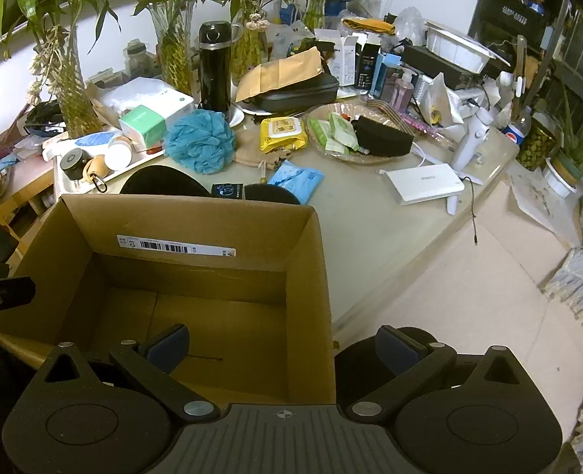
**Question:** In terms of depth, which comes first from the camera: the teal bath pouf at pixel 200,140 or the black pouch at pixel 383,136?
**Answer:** The teal bath pouf, by the look of it.

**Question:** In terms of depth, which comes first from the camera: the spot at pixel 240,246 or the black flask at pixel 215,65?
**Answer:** The spot at pixel 240,246, by the look of it.

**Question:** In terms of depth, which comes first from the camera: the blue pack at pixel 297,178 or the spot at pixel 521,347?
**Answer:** The blue pack at pixel 297,178, by the look of it.

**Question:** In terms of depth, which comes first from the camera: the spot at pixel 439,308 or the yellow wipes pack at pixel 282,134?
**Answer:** The yellow wipes pack at pixel 282,134, by the look of it.

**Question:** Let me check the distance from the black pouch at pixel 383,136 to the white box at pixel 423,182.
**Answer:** They're about 12.2 cm apart.

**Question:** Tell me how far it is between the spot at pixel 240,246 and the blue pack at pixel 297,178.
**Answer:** Straight line: 25.5 cm.

